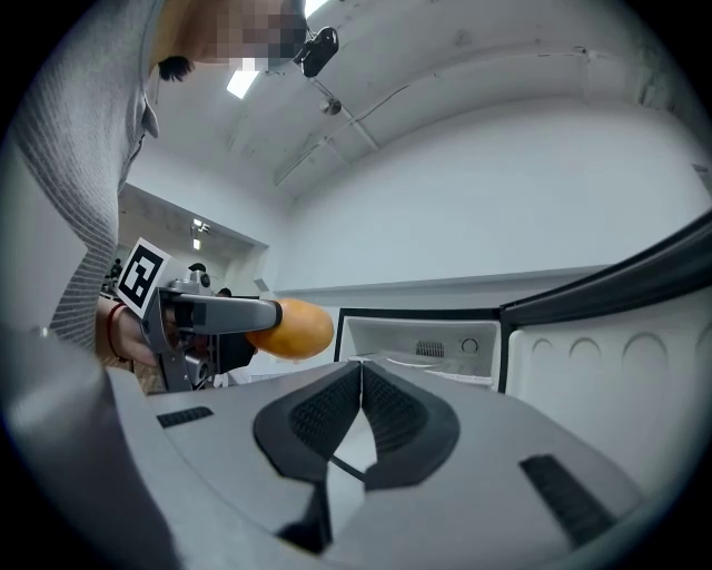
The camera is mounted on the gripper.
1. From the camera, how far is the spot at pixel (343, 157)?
roughly 1.95 meters
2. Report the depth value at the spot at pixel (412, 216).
roughly 1.20 meters
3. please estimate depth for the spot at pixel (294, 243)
roughly 2.33 meters
